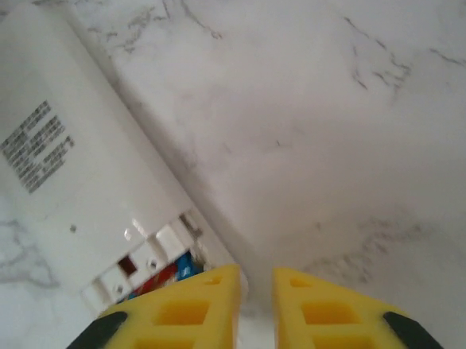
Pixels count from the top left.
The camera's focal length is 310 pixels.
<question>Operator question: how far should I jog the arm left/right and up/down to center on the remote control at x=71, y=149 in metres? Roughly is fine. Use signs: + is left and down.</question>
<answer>(0.06, -0.03)</answer>
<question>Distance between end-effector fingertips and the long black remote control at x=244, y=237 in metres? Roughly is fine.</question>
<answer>can't see any long black remote control</answer>
